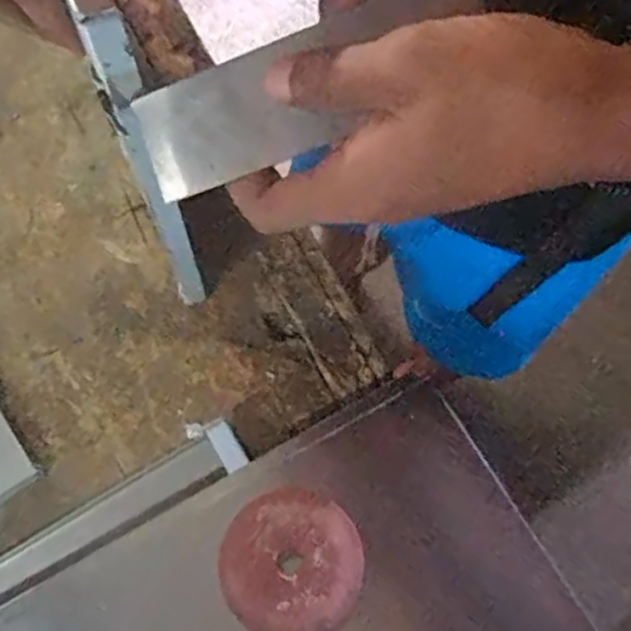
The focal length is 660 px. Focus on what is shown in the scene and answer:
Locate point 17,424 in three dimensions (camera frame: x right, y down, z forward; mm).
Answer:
(-224, 82, 496)

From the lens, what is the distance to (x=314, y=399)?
0.50 metres

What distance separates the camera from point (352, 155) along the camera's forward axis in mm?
228

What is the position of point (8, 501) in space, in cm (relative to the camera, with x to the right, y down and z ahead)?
(-22.1, 13.4, 47.4)

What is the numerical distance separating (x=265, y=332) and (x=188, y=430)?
9.5cm

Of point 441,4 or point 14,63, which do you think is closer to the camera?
point 441,4

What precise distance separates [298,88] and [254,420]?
0.30 metres

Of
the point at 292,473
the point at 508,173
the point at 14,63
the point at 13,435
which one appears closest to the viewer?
the point at 508,173

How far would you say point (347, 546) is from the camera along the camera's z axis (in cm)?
42.4

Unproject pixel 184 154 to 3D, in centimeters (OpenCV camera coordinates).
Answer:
(-5.2, -6.4, 26.3)

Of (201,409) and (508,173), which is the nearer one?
(508,173)

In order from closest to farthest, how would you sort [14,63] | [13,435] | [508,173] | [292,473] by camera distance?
[508,173] → [292,473] → [13,435] → [14,63]

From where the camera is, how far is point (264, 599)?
41.6 centimetres

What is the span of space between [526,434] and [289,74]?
1.34 meters

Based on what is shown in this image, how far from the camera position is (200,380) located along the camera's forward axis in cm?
50.6

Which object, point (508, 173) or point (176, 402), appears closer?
point (508, 173)

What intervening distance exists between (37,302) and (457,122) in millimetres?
414

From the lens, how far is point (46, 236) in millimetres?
541

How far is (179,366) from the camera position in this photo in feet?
1.67

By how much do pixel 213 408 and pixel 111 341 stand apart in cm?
9.7

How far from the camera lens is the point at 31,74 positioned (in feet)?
1.88

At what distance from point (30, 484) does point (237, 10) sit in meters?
1.40

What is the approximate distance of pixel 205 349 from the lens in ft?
1.68
